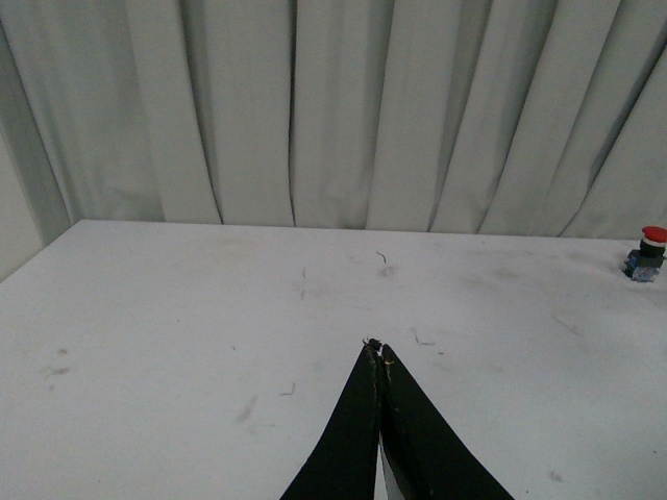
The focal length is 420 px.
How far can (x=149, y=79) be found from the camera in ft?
1.80

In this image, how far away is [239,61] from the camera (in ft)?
1.76

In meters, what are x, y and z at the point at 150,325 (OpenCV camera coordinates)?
(-0.216, 0.082, 0.489)

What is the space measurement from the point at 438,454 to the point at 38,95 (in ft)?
2.34

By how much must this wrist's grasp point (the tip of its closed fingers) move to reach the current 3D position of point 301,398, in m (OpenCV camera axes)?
(-0.040, 0.117, 0.303)

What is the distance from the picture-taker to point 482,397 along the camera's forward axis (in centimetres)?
41.5

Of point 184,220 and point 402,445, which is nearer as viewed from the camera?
point 402,445

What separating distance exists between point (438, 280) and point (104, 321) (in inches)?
17.14

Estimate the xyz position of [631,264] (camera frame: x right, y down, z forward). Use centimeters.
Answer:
(44.1, 1.2, 61.1)

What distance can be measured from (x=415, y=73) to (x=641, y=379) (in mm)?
444

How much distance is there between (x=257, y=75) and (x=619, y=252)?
0.63m

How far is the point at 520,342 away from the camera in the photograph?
0.49m

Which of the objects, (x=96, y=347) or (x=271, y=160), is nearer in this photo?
(x=96, y=347)

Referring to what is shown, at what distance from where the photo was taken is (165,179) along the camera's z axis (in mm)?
646

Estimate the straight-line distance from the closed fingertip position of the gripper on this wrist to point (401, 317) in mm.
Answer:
429

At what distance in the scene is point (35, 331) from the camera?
0.47 meters

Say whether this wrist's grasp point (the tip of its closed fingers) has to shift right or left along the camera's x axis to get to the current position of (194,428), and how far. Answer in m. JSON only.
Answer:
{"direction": "left", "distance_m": 0.134}

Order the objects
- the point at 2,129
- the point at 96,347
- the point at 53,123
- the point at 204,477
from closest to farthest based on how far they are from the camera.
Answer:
the point at 204,477 → the point at 96,347 → the point at 2,129 → the point at 53,123

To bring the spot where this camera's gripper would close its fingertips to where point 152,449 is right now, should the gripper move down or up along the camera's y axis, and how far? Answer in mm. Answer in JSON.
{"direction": "down", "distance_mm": 144}

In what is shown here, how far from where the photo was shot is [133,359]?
1.443 ft

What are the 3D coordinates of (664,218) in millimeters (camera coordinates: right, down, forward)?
(547, -62, 681)

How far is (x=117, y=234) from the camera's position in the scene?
666 mm

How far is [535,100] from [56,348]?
0.66 metres

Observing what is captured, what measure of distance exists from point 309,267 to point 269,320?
125 mm

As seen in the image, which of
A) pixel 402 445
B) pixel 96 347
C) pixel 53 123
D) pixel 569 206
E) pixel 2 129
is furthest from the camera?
pixel 569 206

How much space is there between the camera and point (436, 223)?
0.70m

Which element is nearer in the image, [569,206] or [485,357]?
[485,357]
